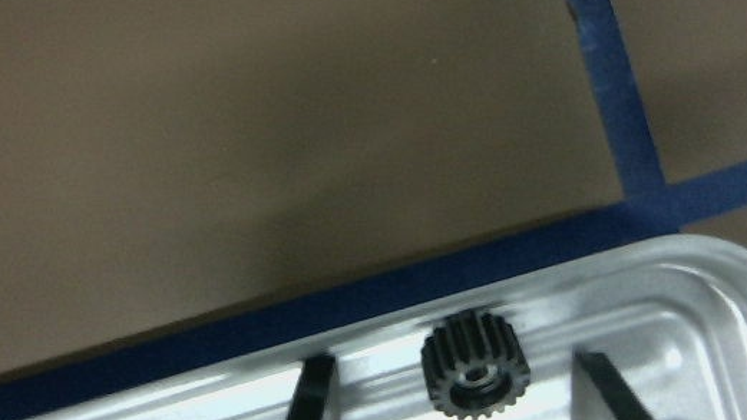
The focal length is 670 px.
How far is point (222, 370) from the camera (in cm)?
15.0
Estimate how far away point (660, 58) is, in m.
0.157
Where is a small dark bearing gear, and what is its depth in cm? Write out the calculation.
Position in the image: (473, 361)
Edges: (451, 315), (492, 413)
Apparent size = sqrt((492 - 451)**2 + (413 - 315)**2) = 106 px
True size ~ 2.2 cm
Distance = focal length * true size / apparent size = 670 * 2.2 / 106 = 13.9 cm
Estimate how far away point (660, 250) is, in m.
0.148
